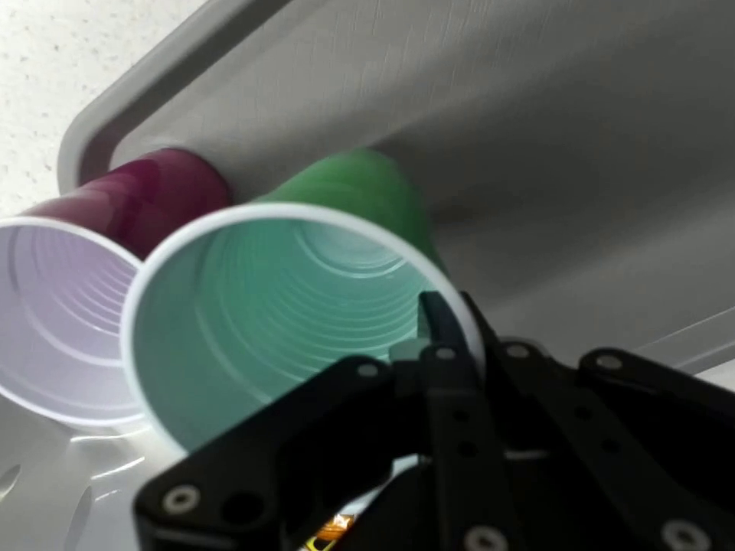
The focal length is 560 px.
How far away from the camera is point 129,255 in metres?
0.177

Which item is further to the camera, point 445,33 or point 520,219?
point 520,219

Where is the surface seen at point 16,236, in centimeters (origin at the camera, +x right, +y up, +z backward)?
(-13.6, 1.5, -21.2)

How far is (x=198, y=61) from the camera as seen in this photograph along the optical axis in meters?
0.257

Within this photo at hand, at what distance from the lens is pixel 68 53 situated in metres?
0.263

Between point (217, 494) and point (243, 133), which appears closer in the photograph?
point (217, 494)

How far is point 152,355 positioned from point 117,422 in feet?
0.271

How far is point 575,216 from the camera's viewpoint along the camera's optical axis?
295mm

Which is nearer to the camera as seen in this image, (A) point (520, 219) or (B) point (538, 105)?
(B) point (538, 105)

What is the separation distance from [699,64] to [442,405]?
236 millimetres

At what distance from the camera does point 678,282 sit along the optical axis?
1.030ft

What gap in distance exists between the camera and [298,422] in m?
0.102

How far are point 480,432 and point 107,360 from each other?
0.656 ft

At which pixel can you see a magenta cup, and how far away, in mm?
[149,190], 230 mm

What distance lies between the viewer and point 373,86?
26.4 centimetres

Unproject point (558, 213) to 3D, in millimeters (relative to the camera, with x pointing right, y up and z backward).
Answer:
(99, 32, -294)

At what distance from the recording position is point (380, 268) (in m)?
0.260

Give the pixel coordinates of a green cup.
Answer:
(341, 180)

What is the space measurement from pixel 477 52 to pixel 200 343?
17.8 cm
